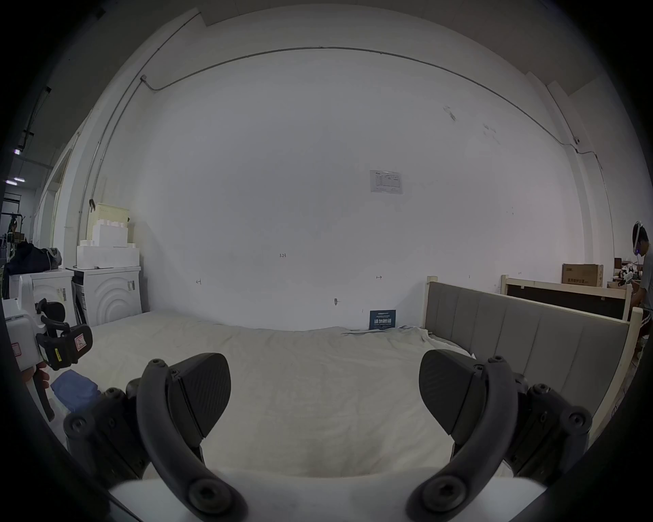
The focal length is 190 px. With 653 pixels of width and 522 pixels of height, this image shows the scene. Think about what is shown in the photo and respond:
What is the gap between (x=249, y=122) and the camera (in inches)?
47.29

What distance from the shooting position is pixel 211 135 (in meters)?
1.199

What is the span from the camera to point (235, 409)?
40.8 cm

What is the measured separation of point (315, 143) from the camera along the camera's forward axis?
1.203 meters

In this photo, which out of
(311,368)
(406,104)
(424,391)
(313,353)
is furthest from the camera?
(406,104)

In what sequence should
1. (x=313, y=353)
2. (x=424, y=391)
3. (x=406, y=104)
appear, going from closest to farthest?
(x=424, y=391) < (x=313, y=353) < (x=406, y=104)

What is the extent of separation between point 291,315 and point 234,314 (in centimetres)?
40.5

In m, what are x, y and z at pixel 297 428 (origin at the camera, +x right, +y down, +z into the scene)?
(-0.077, 0.431, 0.374)

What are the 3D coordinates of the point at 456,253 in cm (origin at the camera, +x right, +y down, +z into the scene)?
(94.7, -6.2, 121.1)

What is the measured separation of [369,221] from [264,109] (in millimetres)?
1255

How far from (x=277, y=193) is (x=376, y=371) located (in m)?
1.157

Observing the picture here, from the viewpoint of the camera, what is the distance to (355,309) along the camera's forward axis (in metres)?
1.210

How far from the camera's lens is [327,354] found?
0.812 meters

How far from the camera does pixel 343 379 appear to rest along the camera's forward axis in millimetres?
613

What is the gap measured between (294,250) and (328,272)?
257 mm

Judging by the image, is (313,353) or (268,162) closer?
(313,353)

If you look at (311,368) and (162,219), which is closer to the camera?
(311,368)

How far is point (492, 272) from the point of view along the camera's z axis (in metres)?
1.212

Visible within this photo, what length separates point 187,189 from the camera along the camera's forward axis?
1.203 meters

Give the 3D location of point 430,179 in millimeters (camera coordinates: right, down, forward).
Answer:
(760, -598, 1206)

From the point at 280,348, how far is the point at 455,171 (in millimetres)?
1715

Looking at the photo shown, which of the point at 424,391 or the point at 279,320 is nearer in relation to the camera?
the point at 424,391

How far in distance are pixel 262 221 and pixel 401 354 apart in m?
1.110
